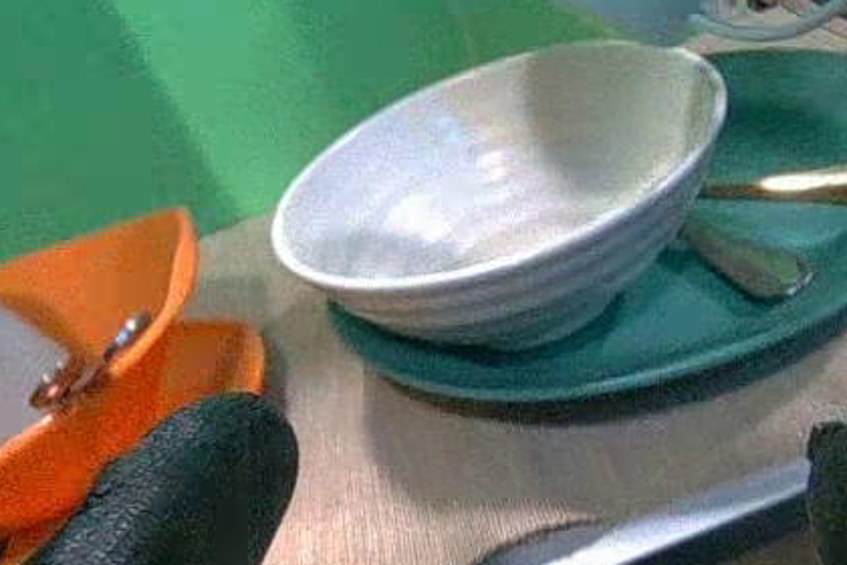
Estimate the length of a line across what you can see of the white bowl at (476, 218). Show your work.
True size ≈ 12.3 cm
Endpoints: (314, 284), (722, 120)
Size in the image = √((722 − 314)² + (284 − 120)²) = 440 px
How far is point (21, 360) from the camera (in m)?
0.305
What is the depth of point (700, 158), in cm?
22.1
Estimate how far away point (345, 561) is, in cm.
24.3
